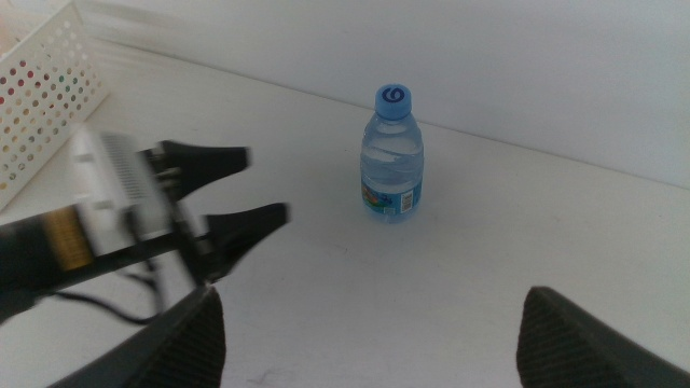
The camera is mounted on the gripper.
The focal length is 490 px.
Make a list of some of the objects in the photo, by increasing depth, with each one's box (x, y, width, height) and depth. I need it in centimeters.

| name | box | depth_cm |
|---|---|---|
| blue plastic water bottle | [360, 84, 64, 139] | 44.6 |
| white perforated basket | [0, 0, 108, 209] | 57.7 |

